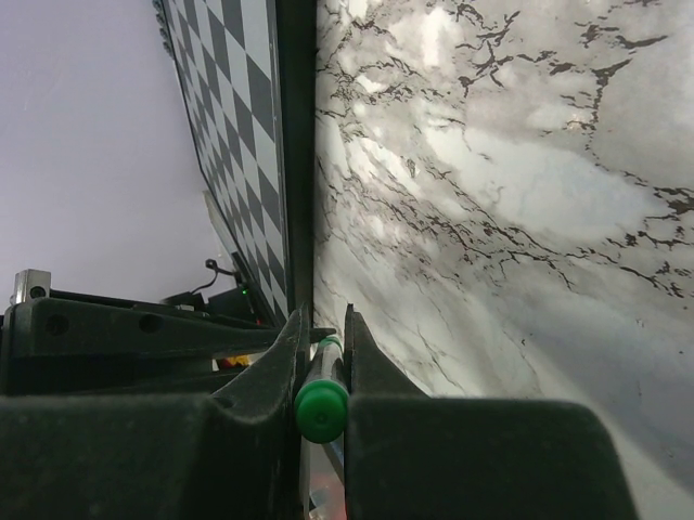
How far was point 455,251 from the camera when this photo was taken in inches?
5.99

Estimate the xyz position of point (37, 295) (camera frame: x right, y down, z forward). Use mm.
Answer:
(-126, 13, 170)

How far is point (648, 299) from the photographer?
9.3cm

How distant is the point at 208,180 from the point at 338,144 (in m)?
0.371

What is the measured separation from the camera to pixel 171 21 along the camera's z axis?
0.390 m

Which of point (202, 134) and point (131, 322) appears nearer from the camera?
point (131, 322)

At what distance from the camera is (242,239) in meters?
0.441

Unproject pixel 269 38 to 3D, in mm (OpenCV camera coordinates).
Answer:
(-36, -100, 189)

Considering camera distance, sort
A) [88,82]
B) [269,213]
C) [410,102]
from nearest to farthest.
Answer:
[410,102], [269,213], [88,82]

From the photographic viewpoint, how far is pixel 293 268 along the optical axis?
0.969 feet

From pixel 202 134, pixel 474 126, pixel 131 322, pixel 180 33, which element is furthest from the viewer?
pixel 202 134

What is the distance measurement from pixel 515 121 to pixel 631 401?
77 mm

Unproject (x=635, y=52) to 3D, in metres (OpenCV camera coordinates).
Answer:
(0.054, -0.040, 0.080)

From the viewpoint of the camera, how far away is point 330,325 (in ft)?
1.076

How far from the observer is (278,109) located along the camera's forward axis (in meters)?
0.209

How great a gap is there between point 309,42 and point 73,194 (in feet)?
2.182

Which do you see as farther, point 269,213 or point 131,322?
point 269,213

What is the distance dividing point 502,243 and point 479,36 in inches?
2.29

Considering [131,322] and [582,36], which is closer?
[582,36]

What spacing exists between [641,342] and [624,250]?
0.074 ft

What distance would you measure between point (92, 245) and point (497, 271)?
2.628ft

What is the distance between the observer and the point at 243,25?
214 mm

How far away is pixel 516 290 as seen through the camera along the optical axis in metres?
0.130
